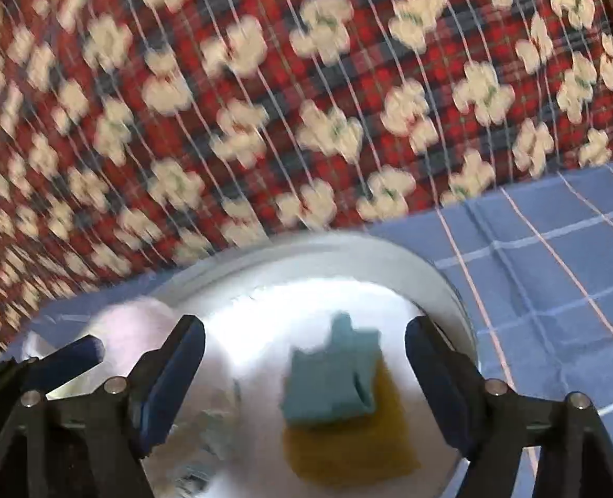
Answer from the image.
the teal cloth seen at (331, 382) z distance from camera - 6 inches.
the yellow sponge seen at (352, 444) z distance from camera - 5 inches.
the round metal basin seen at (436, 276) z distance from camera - 7 inches.
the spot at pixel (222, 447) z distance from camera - 6 inches.
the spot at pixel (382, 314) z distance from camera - 10 inches.
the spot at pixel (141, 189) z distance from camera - 15 inches.
